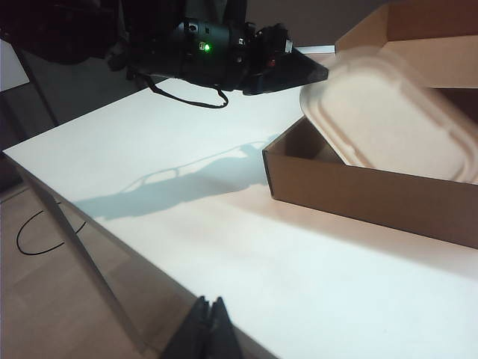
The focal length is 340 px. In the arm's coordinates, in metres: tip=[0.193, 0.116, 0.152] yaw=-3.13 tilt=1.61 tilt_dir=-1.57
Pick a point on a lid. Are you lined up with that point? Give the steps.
Lid: at (384, 123)
Where the gripper would land, going straight down: below the picture
Offset right in the picture ~ 0.137 m
Offset up in the picture ~ 0.268 m
Picture right, in the arm's axes = (cos(yaw), sin(yaw)) = (cos(-3.13), sin(-3.13)) = (-1.000, -0.012)
Picture up, in the arm's axes = (-sin(yaw), cos(yaw)) = (0.012, -1.000)
Move = offset right * picture right + offset up * picture up = 0.137 * (-1.000, -0.012) + 0.268 * (0.012, -1.000) = (-0.134, -0.270) m
New position = tip + move = (0.193, 0.116) + (-0.134, -0.270) = (0.059, -0.154) m
Distance to move = sqrt((-0.134)**2 + (-0.270)**2) = 0.301 m
Lined up (within 0.02 m)? 0.301 >= 0.02, so no
